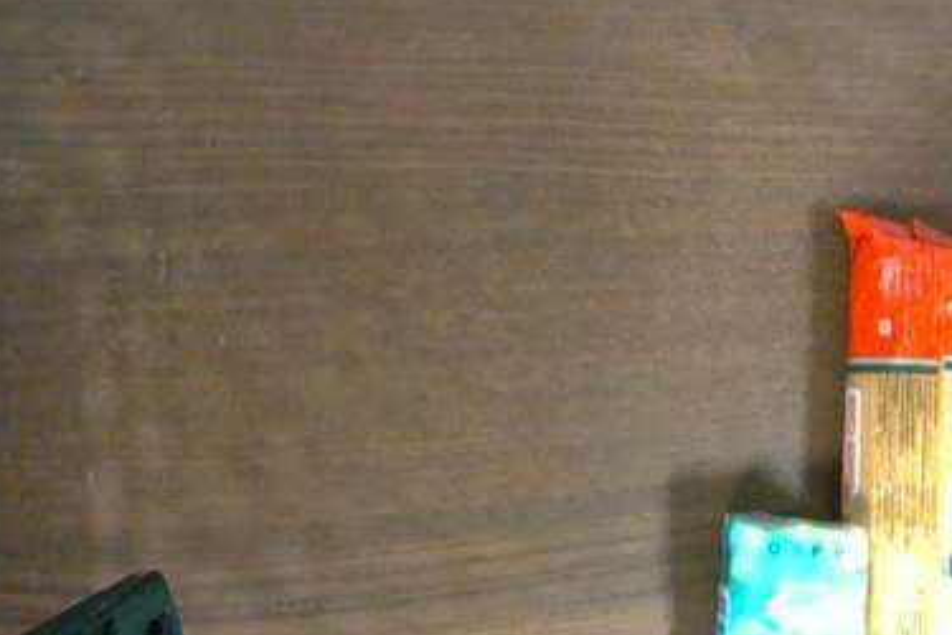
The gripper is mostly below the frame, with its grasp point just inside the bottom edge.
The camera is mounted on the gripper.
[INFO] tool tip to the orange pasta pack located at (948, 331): 10.9in
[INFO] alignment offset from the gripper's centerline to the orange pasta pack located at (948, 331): right: 5.6in, down: 3.0in
